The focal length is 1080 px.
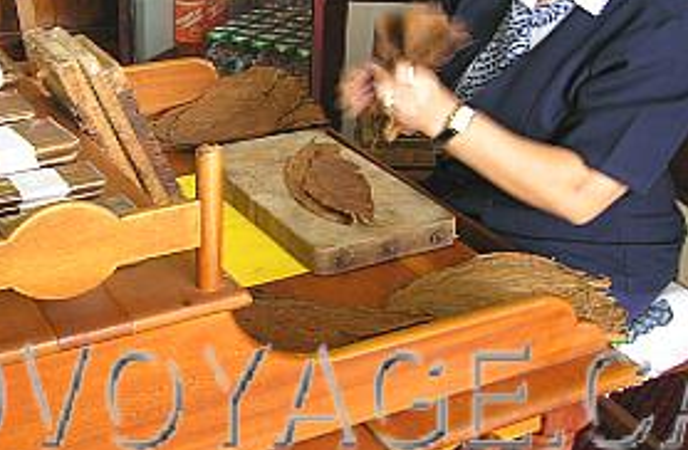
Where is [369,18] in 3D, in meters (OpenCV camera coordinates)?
(0.08, -0.61, 3.18)

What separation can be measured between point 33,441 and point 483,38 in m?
1.06

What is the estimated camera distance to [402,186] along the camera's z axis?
4.97 ft

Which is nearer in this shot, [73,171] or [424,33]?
[73,171]

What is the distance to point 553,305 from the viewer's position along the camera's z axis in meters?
1.21

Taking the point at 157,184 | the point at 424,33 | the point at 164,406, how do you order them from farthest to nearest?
the point at 424,33 > the point at 157,184 > the point at 164,406

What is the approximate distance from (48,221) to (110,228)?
2.2 inches

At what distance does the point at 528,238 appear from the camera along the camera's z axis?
64.3 inches

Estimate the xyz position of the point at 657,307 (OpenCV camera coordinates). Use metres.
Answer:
(0.46, 0.12, 1.67)

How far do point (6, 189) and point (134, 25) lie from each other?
2.50 metres

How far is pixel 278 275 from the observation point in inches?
52.6

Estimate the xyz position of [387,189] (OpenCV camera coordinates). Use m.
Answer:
(0.06, -0.05, 1.51)

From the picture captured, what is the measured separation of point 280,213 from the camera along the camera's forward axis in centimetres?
141

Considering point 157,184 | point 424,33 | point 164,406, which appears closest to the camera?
point 164,406

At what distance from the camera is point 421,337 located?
3.73 ft

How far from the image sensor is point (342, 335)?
1.19m

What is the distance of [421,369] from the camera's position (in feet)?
3.82

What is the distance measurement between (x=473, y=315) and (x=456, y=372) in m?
0.07

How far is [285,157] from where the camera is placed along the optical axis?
157cm

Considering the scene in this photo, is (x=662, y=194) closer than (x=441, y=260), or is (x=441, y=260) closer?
(x=441, y=260)

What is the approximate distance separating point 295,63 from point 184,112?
1713 mm

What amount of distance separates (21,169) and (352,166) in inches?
20.4

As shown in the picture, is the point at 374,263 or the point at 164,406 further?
the point at 374,263
